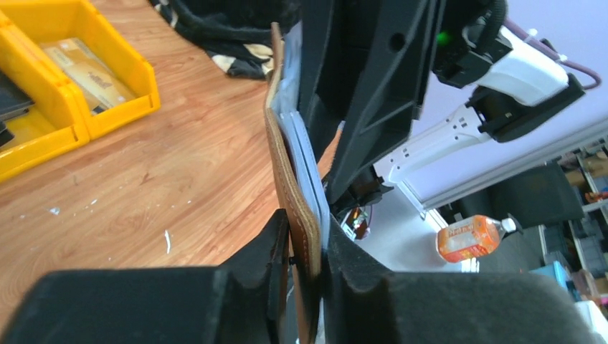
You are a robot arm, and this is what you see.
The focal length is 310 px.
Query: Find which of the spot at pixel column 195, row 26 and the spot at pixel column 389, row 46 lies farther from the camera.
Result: the spot at pixel column 195, row 26
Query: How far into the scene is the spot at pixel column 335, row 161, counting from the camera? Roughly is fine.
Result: 148 mm
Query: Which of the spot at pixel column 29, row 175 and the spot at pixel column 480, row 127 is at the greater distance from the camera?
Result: the spot at pixel column 480, row 127
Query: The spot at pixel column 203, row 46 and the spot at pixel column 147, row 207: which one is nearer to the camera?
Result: the spot at pixel column 147, row 207
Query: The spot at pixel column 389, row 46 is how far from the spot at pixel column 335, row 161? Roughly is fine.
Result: 60 mm
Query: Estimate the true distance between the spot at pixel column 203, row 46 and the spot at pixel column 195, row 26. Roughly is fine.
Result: 43 mm
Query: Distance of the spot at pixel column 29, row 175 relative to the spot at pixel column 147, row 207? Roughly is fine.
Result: 136 mm
